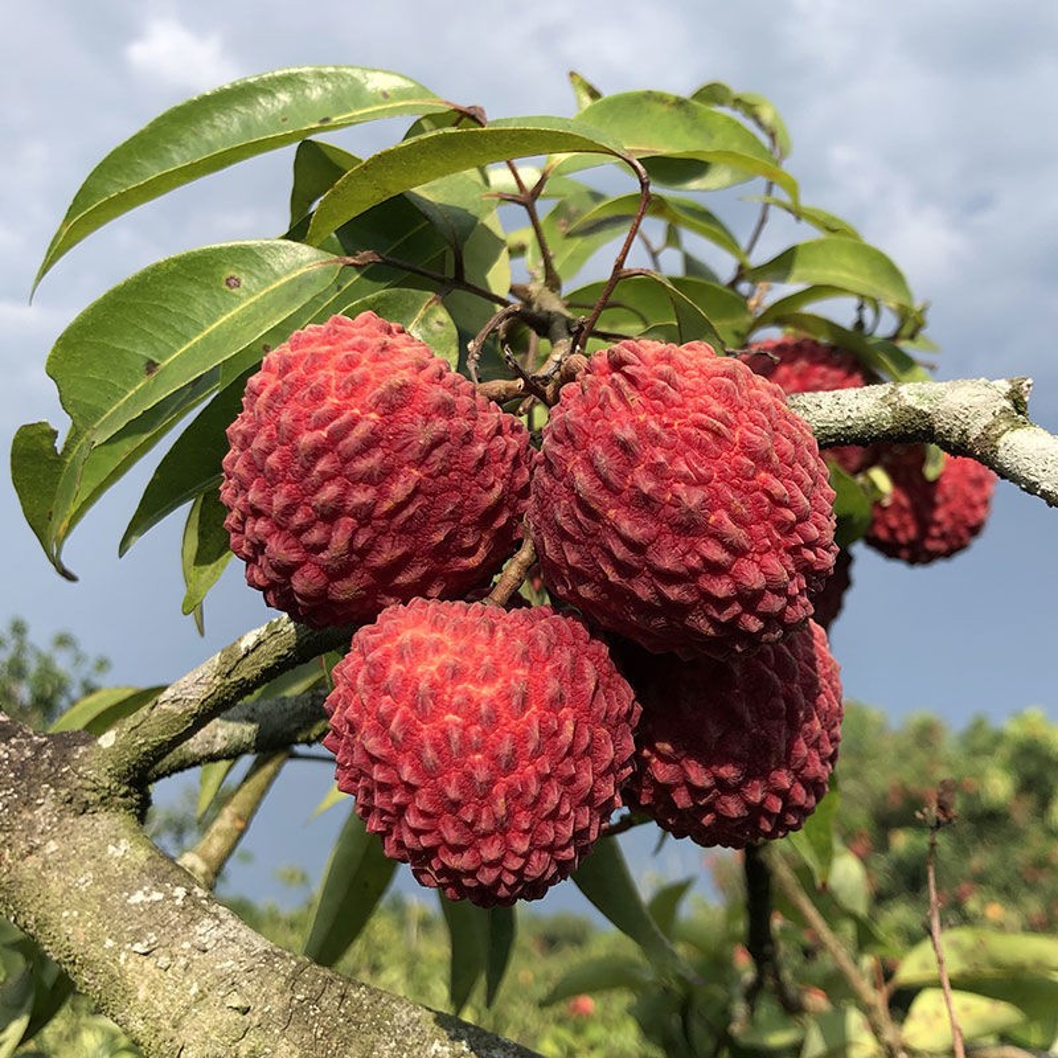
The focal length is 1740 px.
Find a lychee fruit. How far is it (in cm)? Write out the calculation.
Location: (480, 742)
Endpoints: (361, 628), (589, 848)
Size in pixels = √((589 − 361)² + (848 − 628)²) = 317 px
Actual size ≈ 3.3 cm
Depth = focal length × actual size / size in pixels = 1740 × 3.3 / 317 = 18.1 cm
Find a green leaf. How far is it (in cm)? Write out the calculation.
Location: (233, 138)
Endpoints: (46, 253), (415, 82)
Size in pixels = √((415 − 46)² + (253 − 82)²) = 407 px
Actual size ≈ 5.2 cm
Depth = focal length × actual size / size in pixels = 1740 × 5.2 / 407 = 22.2 cm
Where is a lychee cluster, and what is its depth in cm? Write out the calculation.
Location: (612, 546)
Endpoints: (232, 430), (835, 753)
Size in pixels = √((835 − 232)² + (753 − 430)²) = 684 px
Actual size ≈ 7.4 cm
Depth = focal length × actual size / size in pixels = 1740 × 7.4 / 684 = 18.8 cm
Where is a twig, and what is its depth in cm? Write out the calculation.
Location: (209, 696)
Endpoints: (98, 767), (352, 627)
Size in pixels = √((352 − 98)² + (767 − 627)²) = 290 px
Actual size ≈ 3.8 cm
Depth = focal length × actual size / size in pixels = 1740 × 3.8 / 290 = 22.8 cm
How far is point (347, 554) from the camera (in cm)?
19.0
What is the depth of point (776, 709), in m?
0.205
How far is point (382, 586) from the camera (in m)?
0.194
